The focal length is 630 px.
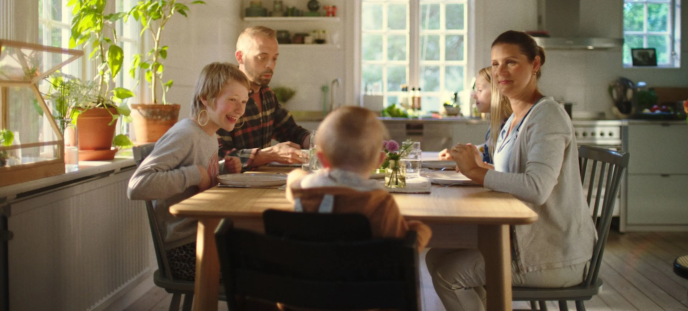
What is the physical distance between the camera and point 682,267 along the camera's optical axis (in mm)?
2479

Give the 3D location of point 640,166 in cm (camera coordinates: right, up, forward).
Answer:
(230, -9, 488)

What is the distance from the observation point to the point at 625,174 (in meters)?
4.91

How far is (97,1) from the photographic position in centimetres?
270

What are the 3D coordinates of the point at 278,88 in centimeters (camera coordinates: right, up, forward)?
(-59, 61, 571)

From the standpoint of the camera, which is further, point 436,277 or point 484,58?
point 484,58

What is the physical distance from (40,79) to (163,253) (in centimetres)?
74

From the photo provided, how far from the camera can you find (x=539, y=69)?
2201 millimetres

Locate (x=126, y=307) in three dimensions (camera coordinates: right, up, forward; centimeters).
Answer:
(-102, -71, 294)

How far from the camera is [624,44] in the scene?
5633mm

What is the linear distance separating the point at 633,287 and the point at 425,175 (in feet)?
5.92

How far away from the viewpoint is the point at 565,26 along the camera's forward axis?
5.31 metres

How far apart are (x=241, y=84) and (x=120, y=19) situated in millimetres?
1633

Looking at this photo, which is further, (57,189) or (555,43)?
(555,43)

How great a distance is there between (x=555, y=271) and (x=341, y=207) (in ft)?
2.94

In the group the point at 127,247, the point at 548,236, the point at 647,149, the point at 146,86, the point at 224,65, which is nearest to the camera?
the point at 548,236

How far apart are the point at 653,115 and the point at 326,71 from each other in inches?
108

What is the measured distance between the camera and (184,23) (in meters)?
4.29

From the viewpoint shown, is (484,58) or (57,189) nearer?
(57,189)

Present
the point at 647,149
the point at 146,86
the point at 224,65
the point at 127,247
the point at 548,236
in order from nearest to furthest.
the point at 548,236 → the point at 224,65 → the point at 127,247 → the point at 146,86 → the point at 647,149

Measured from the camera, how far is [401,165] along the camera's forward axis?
2.01m

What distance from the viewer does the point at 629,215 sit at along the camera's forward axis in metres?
4.86

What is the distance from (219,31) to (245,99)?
2859 mm
